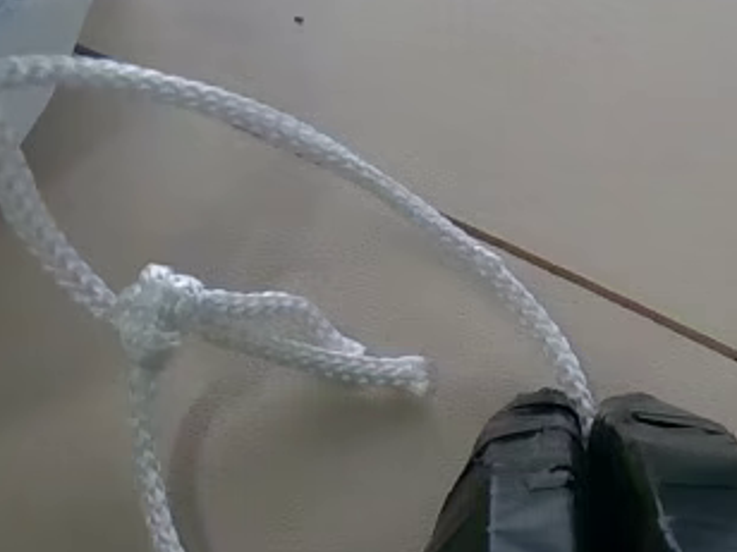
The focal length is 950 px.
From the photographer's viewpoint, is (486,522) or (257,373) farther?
(257,373)

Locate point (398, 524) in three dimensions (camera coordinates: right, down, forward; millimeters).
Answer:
(3, 28, 103)

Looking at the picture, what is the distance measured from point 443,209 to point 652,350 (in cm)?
3.4

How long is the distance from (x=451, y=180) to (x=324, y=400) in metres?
0.037

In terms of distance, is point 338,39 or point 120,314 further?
point 338,39

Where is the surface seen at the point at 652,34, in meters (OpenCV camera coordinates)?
(0.045, -0.038, 0.148)

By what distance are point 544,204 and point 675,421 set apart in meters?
0.053

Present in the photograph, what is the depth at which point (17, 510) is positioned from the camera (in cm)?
11.1

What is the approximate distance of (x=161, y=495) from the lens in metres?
0.107

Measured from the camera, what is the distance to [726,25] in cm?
14.8

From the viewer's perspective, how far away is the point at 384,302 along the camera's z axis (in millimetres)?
122

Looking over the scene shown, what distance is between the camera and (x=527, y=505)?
0.069 metres

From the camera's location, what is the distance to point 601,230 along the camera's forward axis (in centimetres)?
12.4

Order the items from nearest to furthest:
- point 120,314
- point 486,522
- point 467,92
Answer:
point 486,522, point 120,314, point 467,92

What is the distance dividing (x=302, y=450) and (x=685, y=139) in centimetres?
7.0

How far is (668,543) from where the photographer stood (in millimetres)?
63

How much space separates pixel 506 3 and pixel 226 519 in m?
0.096

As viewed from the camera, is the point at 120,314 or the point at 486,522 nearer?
the point at 486,522

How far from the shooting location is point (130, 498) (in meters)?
0.110

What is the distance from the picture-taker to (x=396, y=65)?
14.8 centimetres

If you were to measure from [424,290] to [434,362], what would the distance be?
0.035 feet

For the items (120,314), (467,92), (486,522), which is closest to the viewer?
(486,522)

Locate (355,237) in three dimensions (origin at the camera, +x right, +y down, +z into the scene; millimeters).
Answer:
(-1, -5, 129)
